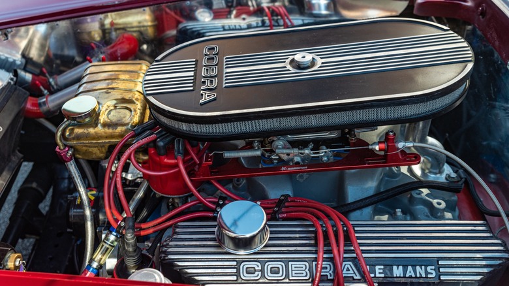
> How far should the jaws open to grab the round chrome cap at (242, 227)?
Approximately 8 cm
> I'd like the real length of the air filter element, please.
Approximately 51 cm
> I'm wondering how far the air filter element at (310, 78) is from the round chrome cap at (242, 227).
Approximately 26 cm
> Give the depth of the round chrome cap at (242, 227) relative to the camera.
Approximately 111 cm
